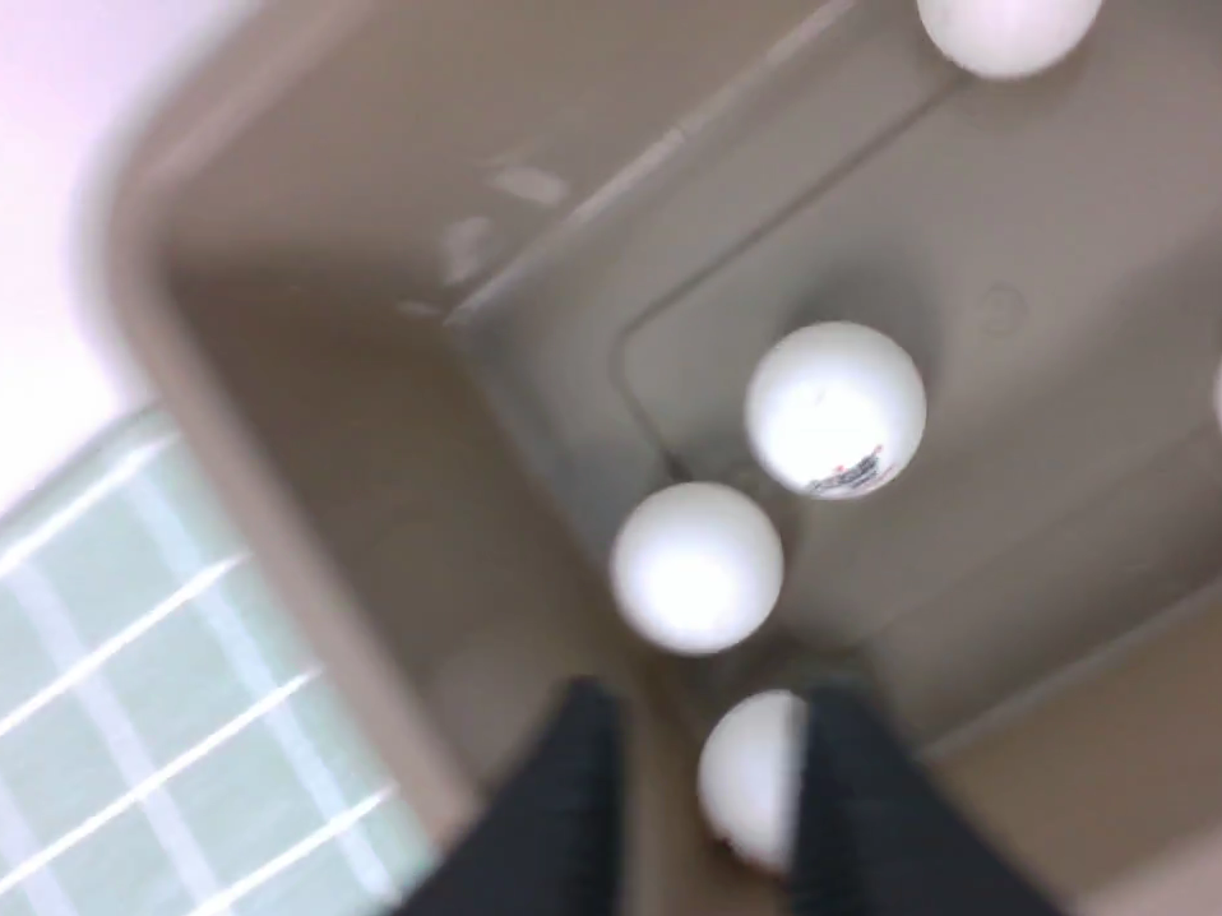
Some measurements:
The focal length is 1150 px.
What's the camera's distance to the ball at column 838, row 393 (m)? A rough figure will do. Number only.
0.24
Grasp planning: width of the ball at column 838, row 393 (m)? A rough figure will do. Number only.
0.04
